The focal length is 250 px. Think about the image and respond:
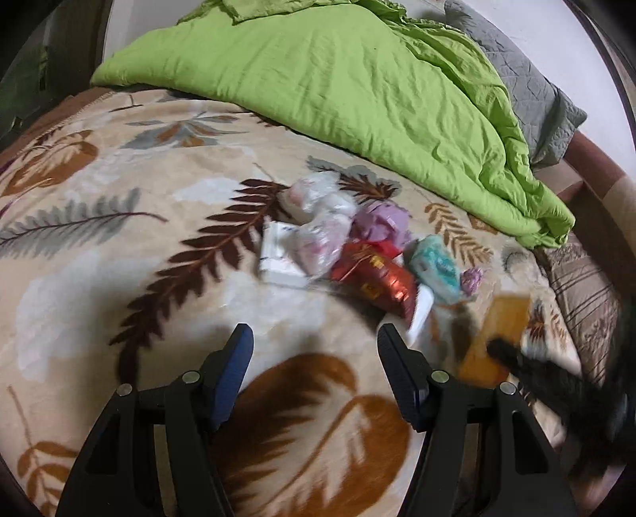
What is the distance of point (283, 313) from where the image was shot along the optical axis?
0.532ft

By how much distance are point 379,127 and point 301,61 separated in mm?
184

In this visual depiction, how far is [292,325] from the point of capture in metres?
0.16

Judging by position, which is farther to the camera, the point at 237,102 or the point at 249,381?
the point at 237,102

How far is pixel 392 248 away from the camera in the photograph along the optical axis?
0.613ft

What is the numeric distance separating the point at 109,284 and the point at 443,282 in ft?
0.83

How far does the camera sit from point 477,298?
25.3 cm

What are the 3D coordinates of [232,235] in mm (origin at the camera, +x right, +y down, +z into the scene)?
(-66, -23, 183)

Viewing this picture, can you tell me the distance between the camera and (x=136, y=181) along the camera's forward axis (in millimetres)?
170

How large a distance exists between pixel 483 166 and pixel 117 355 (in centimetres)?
71.5

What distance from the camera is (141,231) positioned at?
0.483ft

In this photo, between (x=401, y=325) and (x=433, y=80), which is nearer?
(x=401, y=325)

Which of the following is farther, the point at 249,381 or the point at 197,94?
the point at 197,94

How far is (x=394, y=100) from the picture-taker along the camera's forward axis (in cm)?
38.3

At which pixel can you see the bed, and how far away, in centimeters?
(119, 238), 13.7 centimeters

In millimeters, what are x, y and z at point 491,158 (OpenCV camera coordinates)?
(442, -268, 460)

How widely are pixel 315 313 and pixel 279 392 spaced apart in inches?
2.49

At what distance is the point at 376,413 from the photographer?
13.5 cm
